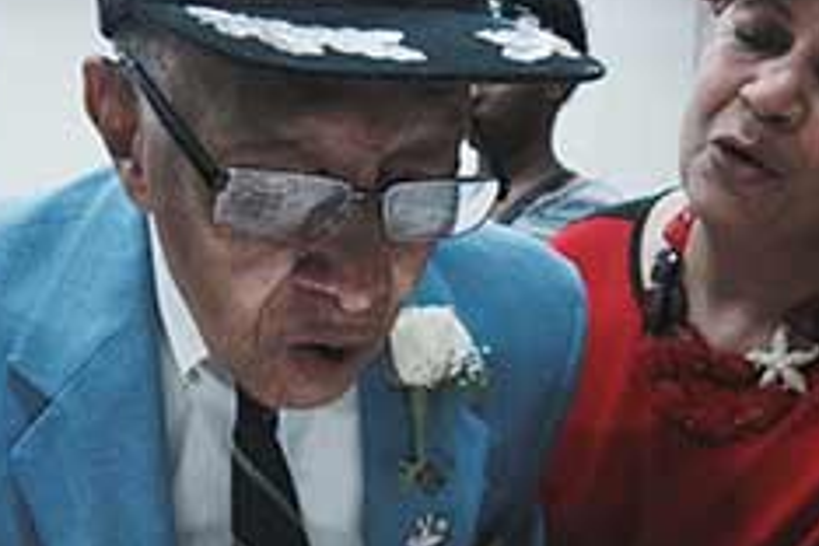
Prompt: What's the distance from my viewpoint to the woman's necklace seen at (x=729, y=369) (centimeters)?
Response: 106.2 centimeters from the camera.

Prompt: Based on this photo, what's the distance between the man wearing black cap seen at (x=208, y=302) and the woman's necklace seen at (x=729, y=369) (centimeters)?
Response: Roughly 41.1 centimeters.

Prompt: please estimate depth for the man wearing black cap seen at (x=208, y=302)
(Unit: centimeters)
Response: Somewhere near 82.5 centimeters.

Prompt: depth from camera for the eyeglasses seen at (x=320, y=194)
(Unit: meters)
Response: Close to 0.758 meters.

